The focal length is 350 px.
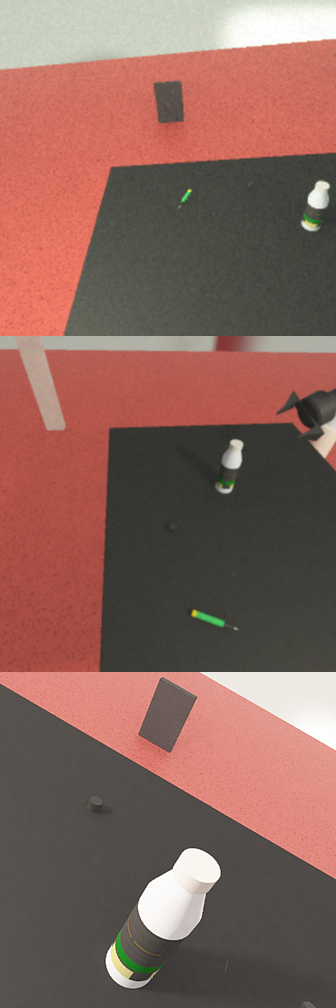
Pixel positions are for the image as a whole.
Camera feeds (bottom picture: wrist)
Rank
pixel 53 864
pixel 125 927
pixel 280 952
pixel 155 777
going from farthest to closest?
pixel 155 777 > pixel 280 952 > pixel 53 864 > pixel 125 927

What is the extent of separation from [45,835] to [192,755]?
99.11 inches

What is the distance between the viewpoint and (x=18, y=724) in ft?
1.723

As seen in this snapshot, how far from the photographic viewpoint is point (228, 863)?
19.58 inches

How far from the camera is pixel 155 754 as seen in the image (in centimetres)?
257.1

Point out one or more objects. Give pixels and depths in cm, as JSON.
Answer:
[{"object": "cap", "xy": [94, 804], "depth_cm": 44.8}, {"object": "bottle", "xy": [162, 919], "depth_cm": 24.9}]

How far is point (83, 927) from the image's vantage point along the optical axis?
33.7cm

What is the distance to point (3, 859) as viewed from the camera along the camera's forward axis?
1.159 ft

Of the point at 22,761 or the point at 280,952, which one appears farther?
the point at 22,761

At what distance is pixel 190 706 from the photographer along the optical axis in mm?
2434

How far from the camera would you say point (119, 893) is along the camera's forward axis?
1.256ft

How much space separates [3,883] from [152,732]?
2442mm

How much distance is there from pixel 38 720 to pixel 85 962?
0.406m

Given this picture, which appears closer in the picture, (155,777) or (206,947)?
(206,947)

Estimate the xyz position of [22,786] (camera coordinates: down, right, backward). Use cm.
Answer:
(-6.7, -18.2, -43.7)

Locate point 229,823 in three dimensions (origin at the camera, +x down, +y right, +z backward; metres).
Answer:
(-0.028, 0.100, -0.573)

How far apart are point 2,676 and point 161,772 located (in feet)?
4.326

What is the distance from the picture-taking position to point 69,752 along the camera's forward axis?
529 millimetres
